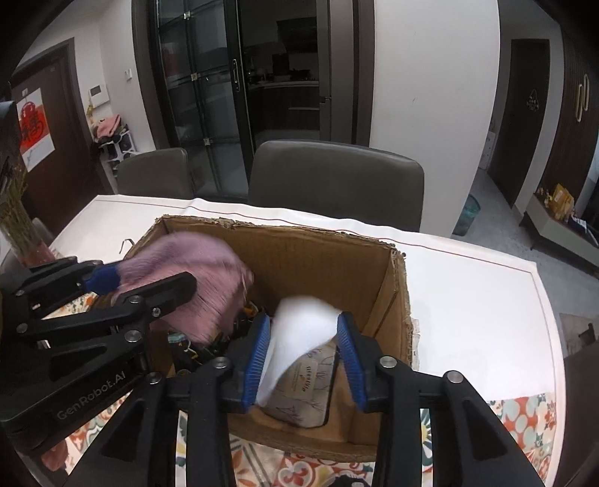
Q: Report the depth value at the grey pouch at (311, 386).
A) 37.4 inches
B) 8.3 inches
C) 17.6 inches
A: B
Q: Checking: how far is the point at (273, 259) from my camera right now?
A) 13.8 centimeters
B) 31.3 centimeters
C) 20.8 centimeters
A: C
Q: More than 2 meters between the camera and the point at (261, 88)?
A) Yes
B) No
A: A
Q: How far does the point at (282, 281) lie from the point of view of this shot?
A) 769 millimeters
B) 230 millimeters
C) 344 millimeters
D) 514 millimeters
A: B
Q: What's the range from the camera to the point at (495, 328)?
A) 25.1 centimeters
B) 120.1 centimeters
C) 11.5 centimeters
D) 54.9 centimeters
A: A
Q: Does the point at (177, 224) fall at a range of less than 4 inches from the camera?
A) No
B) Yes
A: A
